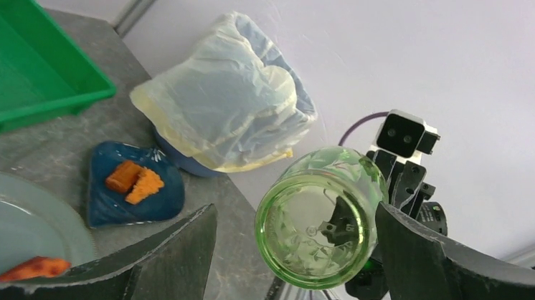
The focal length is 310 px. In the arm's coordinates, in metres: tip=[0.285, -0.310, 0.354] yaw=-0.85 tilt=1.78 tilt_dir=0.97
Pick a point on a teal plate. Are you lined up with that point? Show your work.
Teal plate: at (39, 229)
Spot straight below the gripper: below the picture
Offset right in the picture ≈ -0.087 m
Offset up in the picture ≈ 0.155 m
Picture right, in the arm's axes = (cos(yaw), sin(yaw)) = (cos(-0.85), sin(-0.85)) = (0.660, -0.751)
Picture up, in the arm's axes = (-sin(yaw), cos(yaw)) = (0.751, 0.660)
Move = offset right × picture right + offset up × picture up = -0.087 × (0.660, -0.751) + 0.155 × (0.751, 0.660) = (0.059, 0.168) m
New position = tip + move = (0.285, -0.310) + (0.059, 0.168) = (0.344, -0.142) m
Length of the move = √(0.059² + 0.168²) = 0.178 m
Lined up (within 0.02 m)? 0.178 ≥ 0.02, so no
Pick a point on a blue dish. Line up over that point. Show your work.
Blue dish: at (110, 211)
Spot straight below the gripper: below the picture
Offset right in the picture ≈ -0.039 m
Offset up in the picture ≈ 0.233 m
Picture right, in the arm's axes = (cos(yaw), sin(yaw)) = (cos(-0.85), sin(-0.85)) = (0.660, -0.751)
Picture up, in the arm's axes = (-sin(yaw), cos(yaw)) = (0.751, 0.660)
Move = offset right × picture right + offset up × picture up = -0.039 × (0.660, -0.751) + 0.233 × (0.751, 0.660) = (0.149, 0.183) m
New position = tip + move = (0.285, -0.310) + (0.149, 0.183) = (0.434, -0.127) m
Length of the move = √(0.149² + 0.183²) = 0.236 m
Lined up before the move (within 0.02 m)? 0.236 ≥ 0.02, so no
